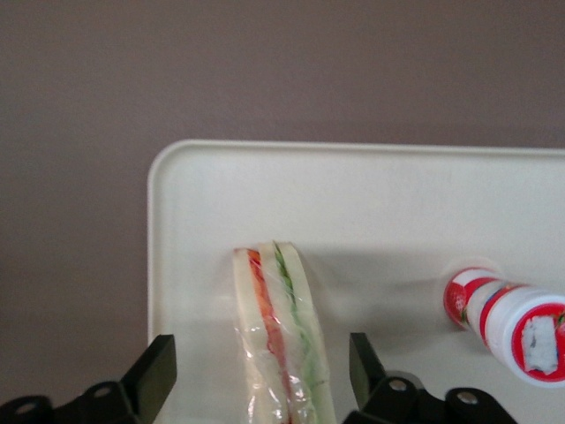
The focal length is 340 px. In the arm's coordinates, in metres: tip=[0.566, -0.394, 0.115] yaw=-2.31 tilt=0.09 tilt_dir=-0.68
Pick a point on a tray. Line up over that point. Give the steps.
Tray: at (371, 203)
Spot straight below the gripper: (267, 288)
Offset right in the image ≈ 0.080 m
Offset up in the image ≈ 0.054 m
Image right, in the arm's axes = (cos(yaw), sin(yaw)) = (cos(-2.31), sin(-2.31)) = (-0.674, -0.739)
Image up, in the arm's axes = (-sin(yaw), cos(yaw)) = (0.739, -0.674)
Move = offset right · image right + offset up · image up = 0.080 · (-0.674, -0.739) + 0.054 · (0.739, -0.674) = (-0.014, -0.096) m
Target = tip + move = (0.566, -0.394) + (-0.014, -0.096) = (0.552, -0.490) m
Distance to move = √((-0.014)² + (-0.096)²) = 0.097 m
Lined up before moving (within 0.02 m)? 0.097 ≥ 0.02, so no
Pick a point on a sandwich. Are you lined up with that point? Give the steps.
Sandwich: at (278, 328)
Spot straight below the gripper: (267, 288)
Offset right in the image ≈ 0.008 m
Offset up in the image ≈ -0.020 m
Image right, in the arm's axes = (cos(yaw), sin(yaw)) = (cos(-2.31), sin(-2.31)) = (-0.674, -0.739)
Image up, in the arm's axes = (-sin(yaw), cos(yaw)) = (0.739, -0.674)
Move = offset right · image right + offset up · image up = 0.008 · (-0.674, -0.739) + (-0.020) · (0.739, -0.674) = (-0.020, 0.008) m
Target = tip + move = (0.566, -0.394) + (-0.020, 0.008) = (0.546, -0.386) m
Distance to move = √((-0.020)² + 0.008²) = 0.022 m
Lined up (within 0.02 m)? 0.022 ≥ 0.02, so no
